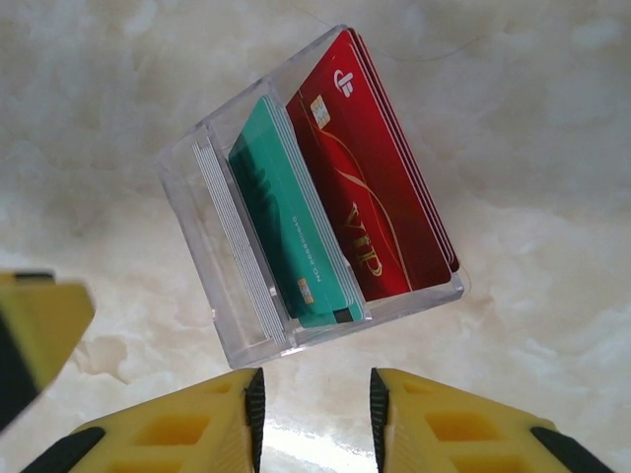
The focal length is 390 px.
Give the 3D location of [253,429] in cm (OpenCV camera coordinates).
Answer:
(-1.4, 4.2, 8.5)

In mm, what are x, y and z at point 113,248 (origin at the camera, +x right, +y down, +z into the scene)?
(-122, 5, 234)

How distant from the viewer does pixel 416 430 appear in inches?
2.45

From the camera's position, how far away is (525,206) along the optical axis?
17.8 centimetres

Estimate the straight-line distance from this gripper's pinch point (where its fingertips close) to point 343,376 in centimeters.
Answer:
11.3

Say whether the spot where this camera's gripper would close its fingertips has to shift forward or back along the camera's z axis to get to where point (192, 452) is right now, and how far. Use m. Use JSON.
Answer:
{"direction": "back", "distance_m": 0.036}

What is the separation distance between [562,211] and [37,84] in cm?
31.3

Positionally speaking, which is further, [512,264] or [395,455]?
[512,264]

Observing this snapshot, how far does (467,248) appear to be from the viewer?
0.18 metres

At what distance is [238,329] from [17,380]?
0.361 feet

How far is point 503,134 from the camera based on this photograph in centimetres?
18.0

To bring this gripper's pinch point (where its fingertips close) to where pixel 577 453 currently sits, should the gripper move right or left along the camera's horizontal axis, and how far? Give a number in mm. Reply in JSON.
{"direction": "right", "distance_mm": 37}

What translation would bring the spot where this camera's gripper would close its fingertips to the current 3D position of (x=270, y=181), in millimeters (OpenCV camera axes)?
(-18, -58, 54)

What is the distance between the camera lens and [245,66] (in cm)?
21.2

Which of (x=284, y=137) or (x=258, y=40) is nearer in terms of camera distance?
(x=284, y=137)

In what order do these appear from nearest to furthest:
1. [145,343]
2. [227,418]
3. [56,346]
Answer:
[227,418] < [56,346] < [145,343]

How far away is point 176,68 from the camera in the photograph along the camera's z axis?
0.729 ft

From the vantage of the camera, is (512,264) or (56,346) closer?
(56,346)

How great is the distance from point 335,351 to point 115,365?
0.14 metres

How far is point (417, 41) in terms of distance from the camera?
0.620 ft

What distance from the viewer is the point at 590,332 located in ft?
0.56

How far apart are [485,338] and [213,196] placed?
0.14 m

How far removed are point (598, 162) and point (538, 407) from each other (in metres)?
0.11

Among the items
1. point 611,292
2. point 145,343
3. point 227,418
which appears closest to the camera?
point 227,418

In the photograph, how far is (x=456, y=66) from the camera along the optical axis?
18.5 cm

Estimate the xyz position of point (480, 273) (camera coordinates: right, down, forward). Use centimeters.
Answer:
(7.8, 1.5, 18.3)

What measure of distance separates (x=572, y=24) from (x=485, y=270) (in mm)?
117
